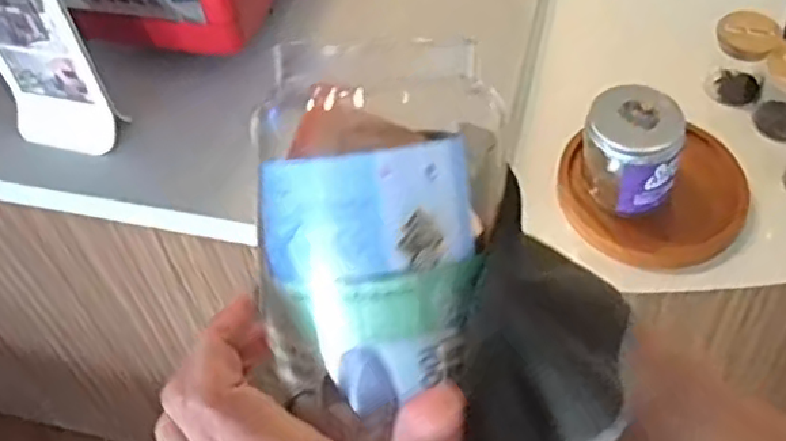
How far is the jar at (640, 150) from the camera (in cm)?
77.1
